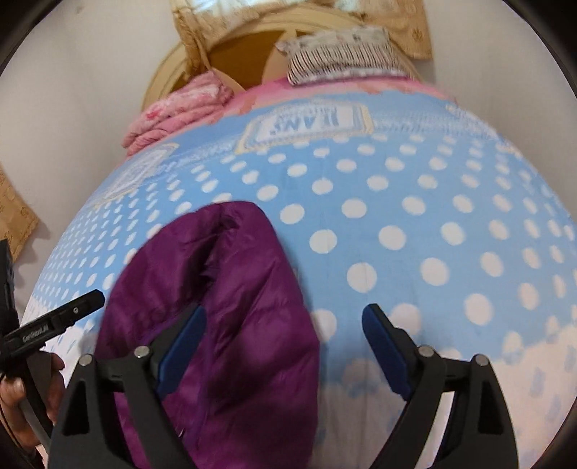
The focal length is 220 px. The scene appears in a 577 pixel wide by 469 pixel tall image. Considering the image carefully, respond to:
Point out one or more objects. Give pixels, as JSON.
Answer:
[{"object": "curved wooden headboard", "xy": [248, 54]}]

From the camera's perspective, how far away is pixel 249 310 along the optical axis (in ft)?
0.47

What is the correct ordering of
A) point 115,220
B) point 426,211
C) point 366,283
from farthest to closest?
1. point 115,220
2. point 426,211
3. point 366,283

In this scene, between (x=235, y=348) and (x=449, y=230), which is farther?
(x=449, y=230)

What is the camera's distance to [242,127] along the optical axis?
0.53 m

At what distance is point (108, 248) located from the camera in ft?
1.14

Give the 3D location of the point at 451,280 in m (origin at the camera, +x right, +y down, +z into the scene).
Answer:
(0.155, 0.032, 0.157)

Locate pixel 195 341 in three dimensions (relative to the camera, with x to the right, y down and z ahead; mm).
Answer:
(-41, 45, 92)

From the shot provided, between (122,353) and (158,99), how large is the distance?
1.58 meters

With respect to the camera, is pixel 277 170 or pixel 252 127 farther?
pixel 252 127

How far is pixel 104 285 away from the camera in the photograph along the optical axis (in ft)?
0.91

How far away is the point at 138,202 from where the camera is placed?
0.43m

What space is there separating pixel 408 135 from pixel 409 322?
0.35m

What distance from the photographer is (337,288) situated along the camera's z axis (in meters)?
0.19

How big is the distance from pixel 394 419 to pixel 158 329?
20.2 cm

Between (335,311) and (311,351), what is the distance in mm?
55

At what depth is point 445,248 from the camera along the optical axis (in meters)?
0.18

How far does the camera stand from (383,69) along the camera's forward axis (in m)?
0.65
